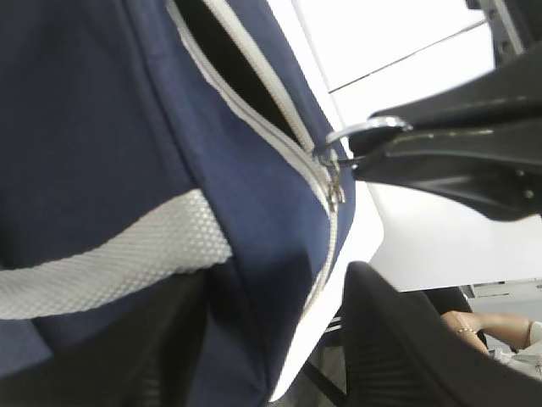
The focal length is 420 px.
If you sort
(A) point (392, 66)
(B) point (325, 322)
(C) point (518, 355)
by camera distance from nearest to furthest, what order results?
(B) point (325, 322)
(A) point (392, 66)
(C) point (518, 355)

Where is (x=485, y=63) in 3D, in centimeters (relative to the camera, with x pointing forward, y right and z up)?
(62.0, 31.6, 18.6)

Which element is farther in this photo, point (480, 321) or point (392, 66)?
point (480, 321)

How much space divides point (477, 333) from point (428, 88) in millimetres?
1149

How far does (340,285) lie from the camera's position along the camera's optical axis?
0.546 m

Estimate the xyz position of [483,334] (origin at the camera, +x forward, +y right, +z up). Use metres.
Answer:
(1.489, 0.750, -0.513)

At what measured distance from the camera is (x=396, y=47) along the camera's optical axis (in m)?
0.668

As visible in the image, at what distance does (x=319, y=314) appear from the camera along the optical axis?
0.493 m

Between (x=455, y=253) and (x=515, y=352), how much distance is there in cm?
99.0

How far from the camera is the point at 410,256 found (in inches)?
30.51

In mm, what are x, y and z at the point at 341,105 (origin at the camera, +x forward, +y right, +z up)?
(746, 126, 150)

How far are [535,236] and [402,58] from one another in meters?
0.349

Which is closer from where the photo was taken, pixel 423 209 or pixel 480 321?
pixel 423 209

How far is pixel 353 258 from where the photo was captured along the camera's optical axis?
598 mm

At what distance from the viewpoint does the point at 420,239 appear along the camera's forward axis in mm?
755

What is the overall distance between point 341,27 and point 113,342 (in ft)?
2.315

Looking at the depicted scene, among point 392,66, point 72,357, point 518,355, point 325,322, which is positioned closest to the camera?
point 72,357

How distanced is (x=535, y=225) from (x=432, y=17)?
14.15 inches

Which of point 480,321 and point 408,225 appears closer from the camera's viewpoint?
point 408,225

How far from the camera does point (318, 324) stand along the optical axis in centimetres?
48.5

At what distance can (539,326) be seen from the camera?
1.456 m

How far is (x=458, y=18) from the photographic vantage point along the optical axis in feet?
2.017

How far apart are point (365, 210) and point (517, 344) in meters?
1.172
